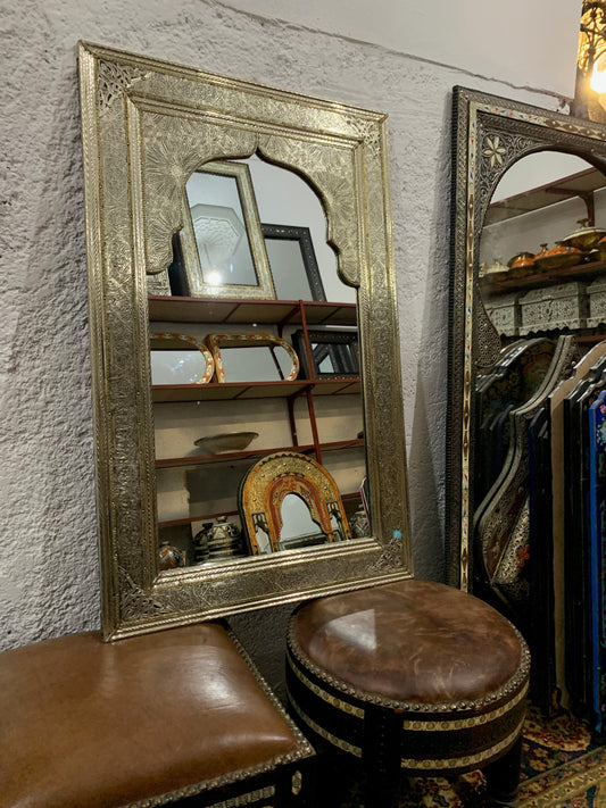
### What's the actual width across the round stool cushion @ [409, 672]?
0.41 m, roughly.

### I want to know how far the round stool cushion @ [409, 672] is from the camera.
Around 1.21 m.

